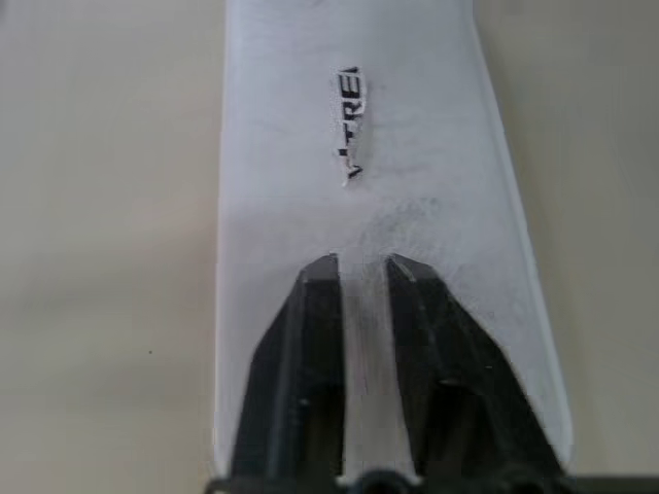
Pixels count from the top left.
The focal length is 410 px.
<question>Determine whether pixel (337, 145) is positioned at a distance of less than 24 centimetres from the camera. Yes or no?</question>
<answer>yes</answer>
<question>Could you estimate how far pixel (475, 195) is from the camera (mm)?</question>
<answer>113 millimetres</answer>
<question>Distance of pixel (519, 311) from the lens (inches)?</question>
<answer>4.0 inches</answer>
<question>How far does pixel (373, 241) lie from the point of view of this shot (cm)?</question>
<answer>10.8 centimetres</answer>
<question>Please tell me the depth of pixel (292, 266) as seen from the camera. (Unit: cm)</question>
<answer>10.8 centimetres</answer>
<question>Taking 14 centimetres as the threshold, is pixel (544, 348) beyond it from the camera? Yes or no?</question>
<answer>no</answer>
